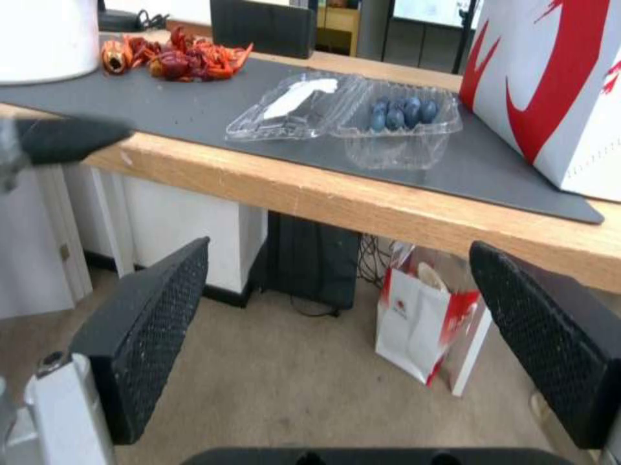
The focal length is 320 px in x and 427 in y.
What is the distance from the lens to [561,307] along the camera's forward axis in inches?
3.18

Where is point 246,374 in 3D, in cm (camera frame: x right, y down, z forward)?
(-23.2, 36.9, 111.8)

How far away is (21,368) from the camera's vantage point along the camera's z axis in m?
1.036

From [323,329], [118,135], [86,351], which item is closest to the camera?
[86,351]

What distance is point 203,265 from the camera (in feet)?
0.366

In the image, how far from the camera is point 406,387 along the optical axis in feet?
3.749

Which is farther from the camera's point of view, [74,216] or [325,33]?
[325,33]

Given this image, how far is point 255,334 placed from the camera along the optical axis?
1.239 m

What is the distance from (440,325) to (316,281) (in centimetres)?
52.3

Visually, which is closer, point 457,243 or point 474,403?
point 457,243

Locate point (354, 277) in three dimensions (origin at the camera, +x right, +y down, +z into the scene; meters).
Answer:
(0.190, 0.136, 1.388)

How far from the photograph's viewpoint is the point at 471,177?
0.301 meters

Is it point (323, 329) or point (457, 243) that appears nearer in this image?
point (457, 243)

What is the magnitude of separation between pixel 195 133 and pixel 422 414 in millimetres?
1064

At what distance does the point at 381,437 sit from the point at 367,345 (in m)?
0.285

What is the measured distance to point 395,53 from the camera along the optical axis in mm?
2744

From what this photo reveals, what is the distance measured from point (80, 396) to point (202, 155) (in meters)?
0.234

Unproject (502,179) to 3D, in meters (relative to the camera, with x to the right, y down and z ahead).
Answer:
(0.187, -0.042, 0.304)

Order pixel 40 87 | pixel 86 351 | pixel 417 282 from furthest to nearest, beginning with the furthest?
pixel 417 282
pixel 40 87
pixel 86 351

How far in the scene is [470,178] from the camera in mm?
299

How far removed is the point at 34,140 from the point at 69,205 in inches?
49.10

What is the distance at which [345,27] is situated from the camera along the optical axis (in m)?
2.345
